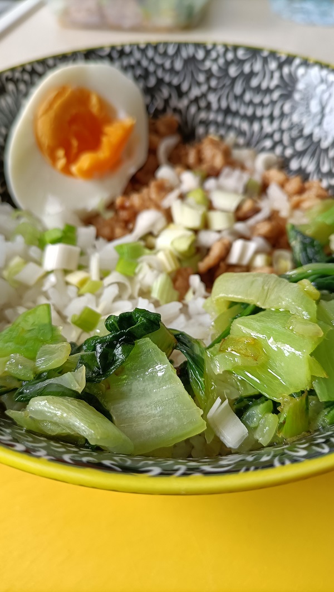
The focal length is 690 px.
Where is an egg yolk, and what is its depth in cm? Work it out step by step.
Location: (80, 132)
Edges: (40, 103), (119, 161)
Size in pixels = √((119 − 40)² + (161 − 103)²) = 98 px
Physical size ≈ 3.4 cm
Distance from the camera = focal length × physical size / size in pixels = 690 × 3.4 / 98 = 23.9 cm
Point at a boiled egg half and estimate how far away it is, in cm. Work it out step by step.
Location: (75, 141)
Edges: (32, 211), (121, 73)
Size in pixels = √((121 − 32)² + (211 − 73)²) = 164 px
Physical size ≈ 5.7 cm
Distance from the camera = focal length × physical size / size in pixels = 690 × 5.7 / 164 = 24.0 cm
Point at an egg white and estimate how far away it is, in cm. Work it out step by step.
Location: (49, 180)
Edges: (27, 209), (123, 74)
Size in pixels = √((123 − 27)² + (209 − 74)²) = 166 px
Physical size ≈ 5.7 cm
Distance from the camera = focal length × physical size / size in pixels = 690 × 5.7 / 166 = 23.7 cm
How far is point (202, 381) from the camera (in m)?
0.170
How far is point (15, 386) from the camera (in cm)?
17.1
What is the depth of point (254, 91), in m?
0.256
